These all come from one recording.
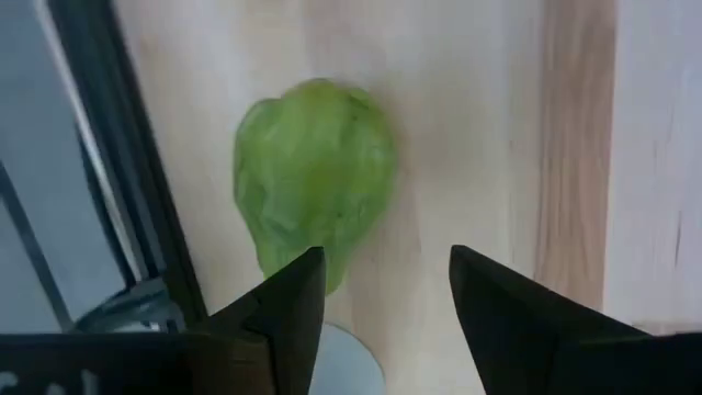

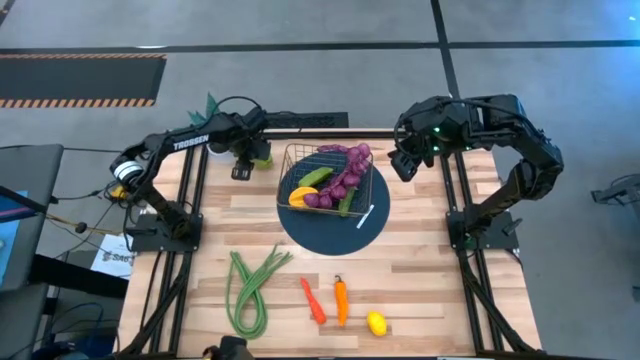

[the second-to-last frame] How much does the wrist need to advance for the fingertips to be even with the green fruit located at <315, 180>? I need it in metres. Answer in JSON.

{"result_m": 0.027}

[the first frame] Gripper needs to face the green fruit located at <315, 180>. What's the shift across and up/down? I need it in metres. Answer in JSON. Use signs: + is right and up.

{"right_m": -0.024, "up_m": 0.019}

